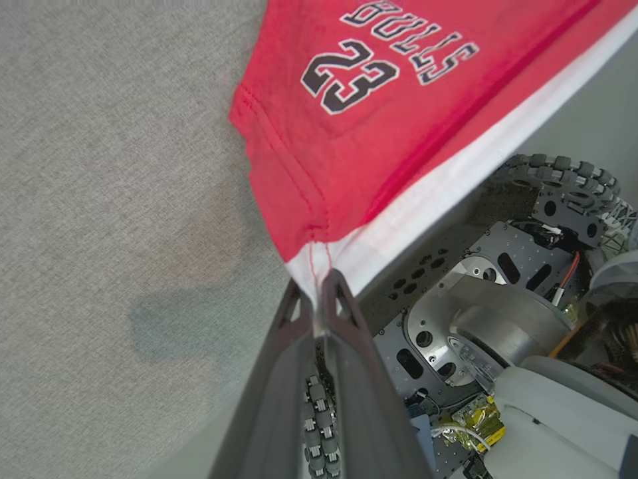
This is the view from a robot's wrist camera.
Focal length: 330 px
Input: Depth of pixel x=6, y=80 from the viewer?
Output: 16.2 cm.
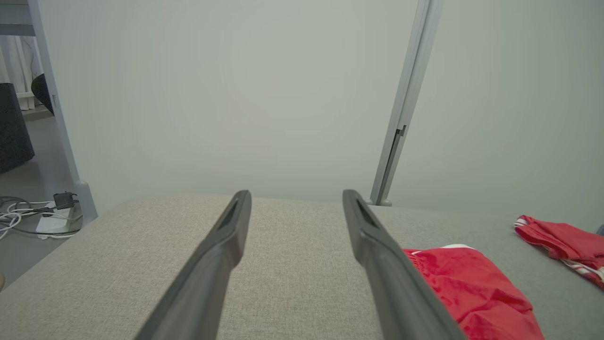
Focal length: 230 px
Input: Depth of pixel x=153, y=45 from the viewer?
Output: 59.1 cm.
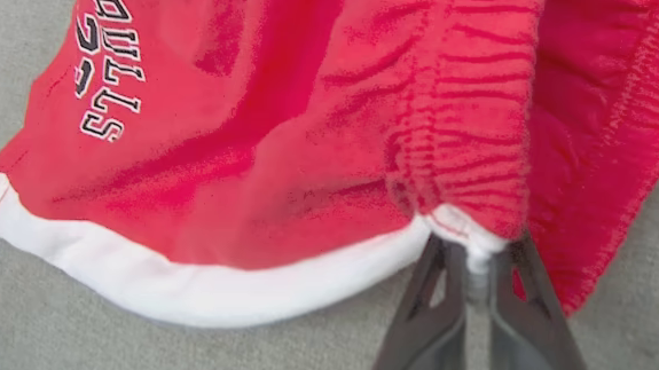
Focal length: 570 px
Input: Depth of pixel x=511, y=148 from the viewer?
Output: 9.1 cm.
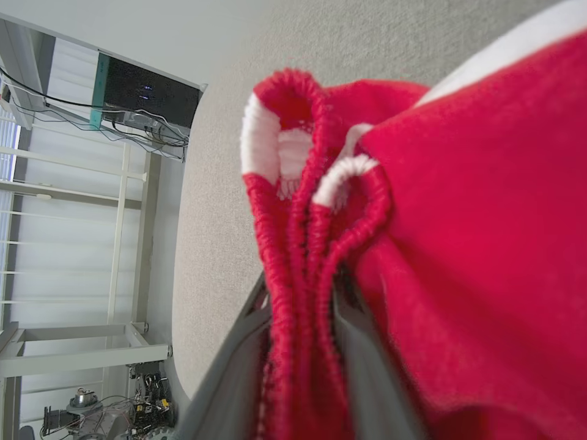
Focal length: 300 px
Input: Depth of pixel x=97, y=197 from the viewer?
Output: 222.6 cm.
